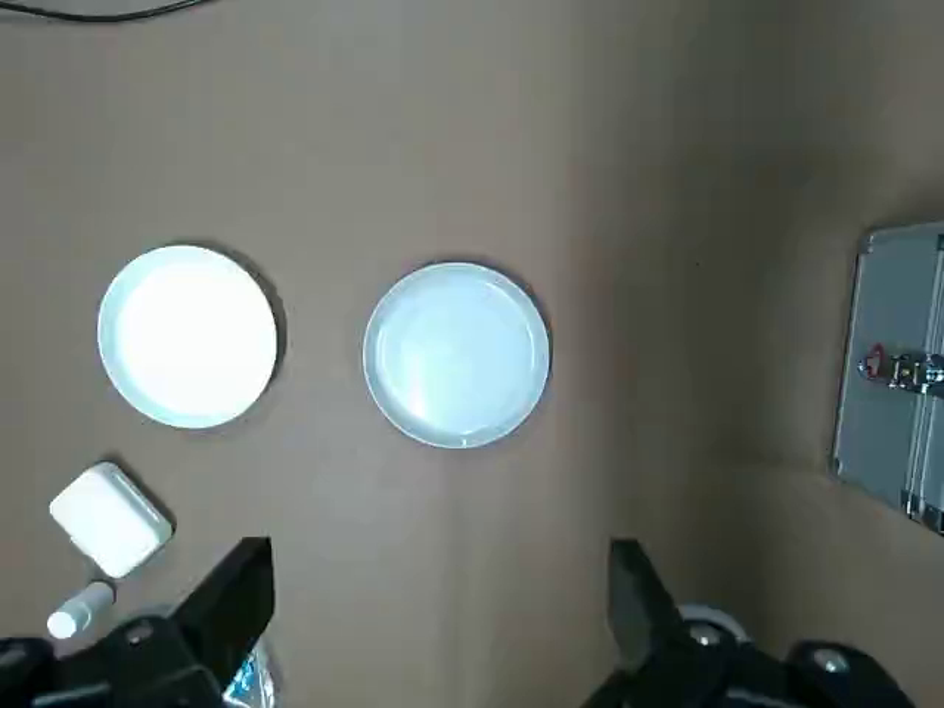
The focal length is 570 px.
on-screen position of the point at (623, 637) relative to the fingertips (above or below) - below
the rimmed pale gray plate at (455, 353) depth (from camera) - 57.9 cm
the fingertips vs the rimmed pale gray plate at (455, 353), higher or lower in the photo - lower
